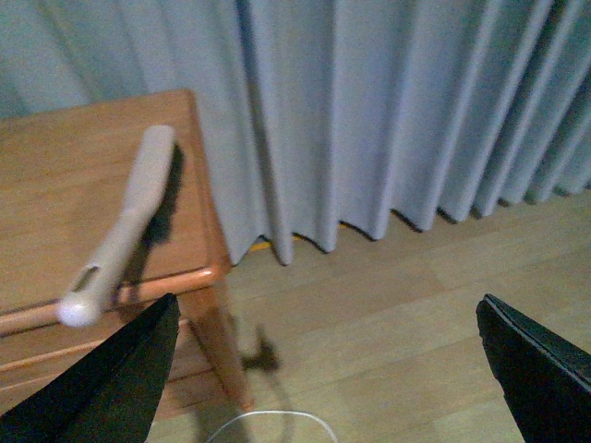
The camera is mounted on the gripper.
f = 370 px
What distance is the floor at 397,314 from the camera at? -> 93.7 centimetres
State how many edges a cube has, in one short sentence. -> A cube has twelve edges.
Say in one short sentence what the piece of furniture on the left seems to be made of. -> It seems to be made of wood.
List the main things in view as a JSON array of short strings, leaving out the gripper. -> ["table", "pale elongated object", "curtain", "floor", "white cable"]
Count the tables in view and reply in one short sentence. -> There is one table in view.
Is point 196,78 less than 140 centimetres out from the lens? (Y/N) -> Y
